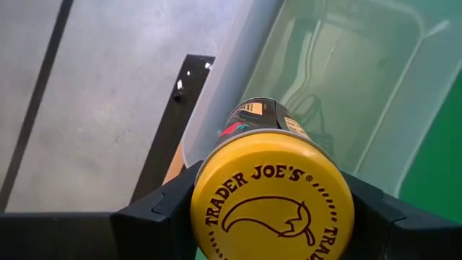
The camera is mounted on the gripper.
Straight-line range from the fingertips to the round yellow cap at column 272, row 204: 4.4 centimeters.
